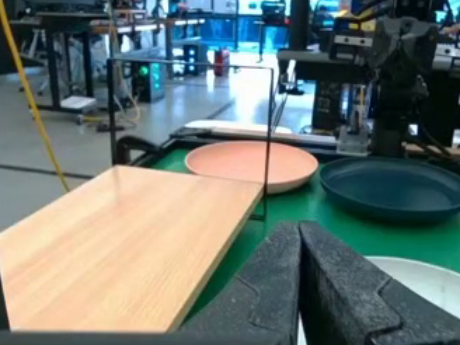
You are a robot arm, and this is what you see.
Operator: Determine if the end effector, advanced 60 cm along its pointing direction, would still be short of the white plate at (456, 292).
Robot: No
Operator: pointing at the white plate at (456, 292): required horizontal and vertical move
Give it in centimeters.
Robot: 16.4 cm to the right / 18.1 cm down
